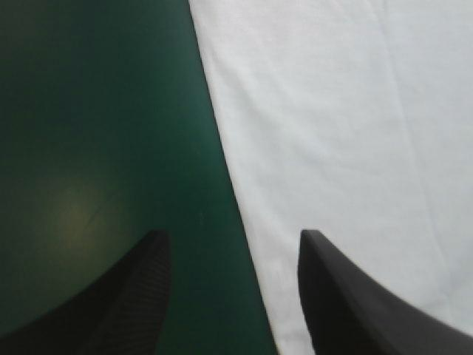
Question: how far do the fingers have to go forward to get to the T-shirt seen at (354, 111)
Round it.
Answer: 14 centimeters from the fingertips.

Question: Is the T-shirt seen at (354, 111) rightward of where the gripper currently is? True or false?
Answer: True

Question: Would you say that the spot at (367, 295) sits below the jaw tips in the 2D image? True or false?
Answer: True.

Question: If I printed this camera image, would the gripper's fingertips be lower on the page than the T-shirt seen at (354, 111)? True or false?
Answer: True.

